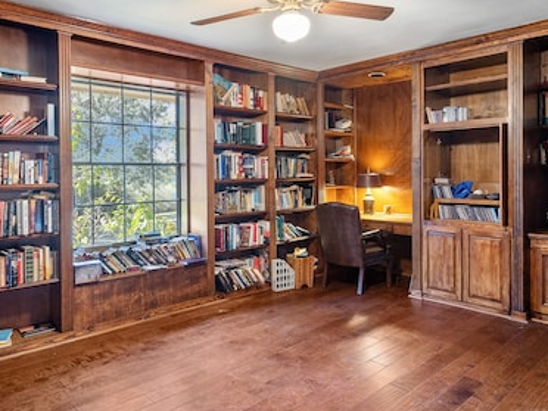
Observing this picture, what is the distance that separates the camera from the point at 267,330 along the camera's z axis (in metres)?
3.71

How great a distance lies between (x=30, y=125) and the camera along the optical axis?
332cm

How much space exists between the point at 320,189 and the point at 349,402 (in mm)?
3014

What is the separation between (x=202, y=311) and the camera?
420 centimetres

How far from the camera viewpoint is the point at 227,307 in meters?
4.33

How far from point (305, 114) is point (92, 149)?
248 cm

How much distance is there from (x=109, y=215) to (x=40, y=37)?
63.3 inches

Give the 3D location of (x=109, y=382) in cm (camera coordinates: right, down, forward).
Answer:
(-100, 106, 287)

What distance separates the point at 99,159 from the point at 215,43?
4.88ft

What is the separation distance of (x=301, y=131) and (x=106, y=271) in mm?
2783

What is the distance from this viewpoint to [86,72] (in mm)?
3707

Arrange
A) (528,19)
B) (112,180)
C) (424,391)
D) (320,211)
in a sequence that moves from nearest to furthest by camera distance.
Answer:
(424,391) < (528,19) < (112,180) < (320,211)

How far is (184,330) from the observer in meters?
3.73

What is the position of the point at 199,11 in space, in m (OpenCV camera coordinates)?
(-0.54, -1.42, 3.17)

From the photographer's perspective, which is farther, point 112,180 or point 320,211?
point 320,211

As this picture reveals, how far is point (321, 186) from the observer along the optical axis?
5.34 meters

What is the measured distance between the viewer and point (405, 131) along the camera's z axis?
5278 millimetres

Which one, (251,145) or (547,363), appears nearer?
(547,363)

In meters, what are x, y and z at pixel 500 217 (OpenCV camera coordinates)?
(1.97, 0.09, 3.99)

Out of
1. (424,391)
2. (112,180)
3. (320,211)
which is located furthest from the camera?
(320,211)

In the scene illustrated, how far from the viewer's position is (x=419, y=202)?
4492mm

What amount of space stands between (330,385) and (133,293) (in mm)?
1945

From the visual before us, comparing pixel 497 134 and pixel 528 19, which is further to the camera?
pixel 497 134
